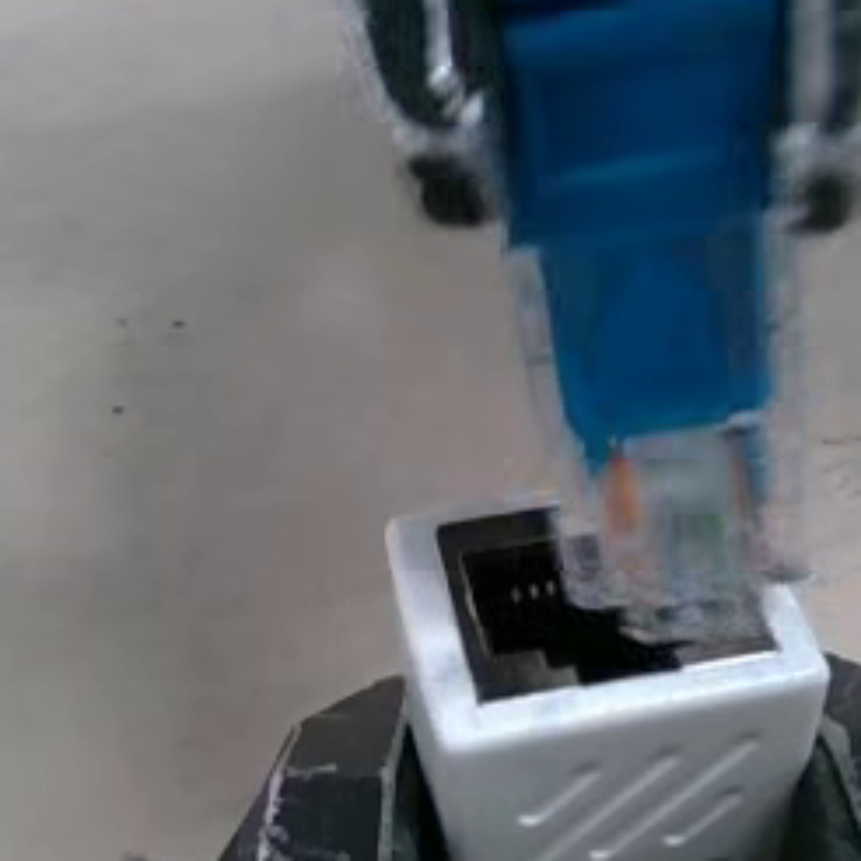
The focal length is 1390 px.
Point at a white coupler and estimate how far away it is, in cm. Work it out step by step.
Pixel: (607, 803)
Edges: (430, 799), (809, 755)
Span in pixels = sqrt((809 - 430)^2 + (799 - 755)^2) = 382 px
Actual span ≈ 2.0 cm
Depth = focal length * actual span / span in pixels = 1390 * 2.0 / 382 = 7.3 cm
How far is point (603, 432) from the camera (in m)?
0.064
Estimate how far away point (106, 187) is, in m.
0.145
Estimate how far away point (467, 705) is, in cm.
7.2
